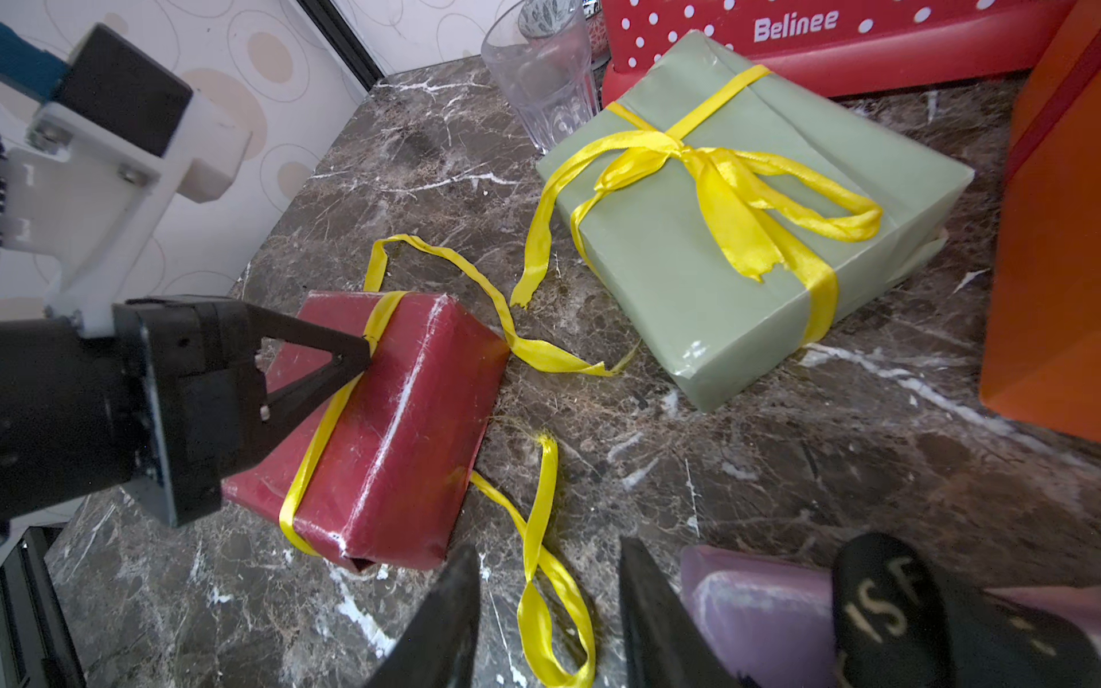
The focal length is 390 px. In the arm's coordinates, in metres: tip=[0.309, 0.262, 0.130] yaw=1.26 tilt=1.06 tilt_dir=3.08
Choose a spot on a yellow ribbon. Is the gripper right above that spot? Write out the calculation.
Yellow ribbon: pixel (754, 242)
Where the gripper would land: (646, 576)
Gap right in the picture ≈ 0.073 m
Gap up in the picture ≈ 0.112 m
Picture right, in the arm's axes = (cos(yaw), sin(yaw)) = (cos(1.26), sin(1.26)) = (0.306, 0.952)
Picture up, in the arm's axes = (-sin(yaw), cos(yaw)) = (-0.952, 0.306)
Move = gap right × picture right + gap up × picture up = 0.073 × (0.306, 0.952) + 0.112 × (-0.952, 0.306) = (-0.084, 0.104) m
Goal = tip + move = (0.309, 0.262) + (-0.084, 0.104) = (0.225, 0.366) m
Distance to move = √((-0.084)² + 0.104²) = 0.134 m
Lined up (within 0.02 m)? 0.134 ≥ 0.02, so no
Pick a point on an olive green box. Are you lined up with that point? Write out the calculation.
Olive green box: pixel (720, 325)
Where the gripper would land: (646, 576)
Gap right in the picture ≈ 0.054 m
Gap up in the picture ≈ 0.084 m
Picture right, in the arm's axes = (cos(yaw), sin(yaw)) = (cos(1.26), sin(1.26)) = (0.306, 0.952)
Picture up, in the arm's axes = (-sin(yaw), cos(yaw)) = (-0.952, 0.306)
Move = gap right × picture right + gap up × picture up = 0.054 × (0.306, 0.952) + 0.084 × (-0.952, 0.306) = (-0.063, 0.077) m
Goal = tip + move = (0.309, 0.262) + (-0.063, 0.077) = (0.246, 0.339) m
Distance to move = √((-0.063)² + 0.077²) = 0.099 m
Lined up (within 0.02 m)? 0.099 ≥ 0.02, so no
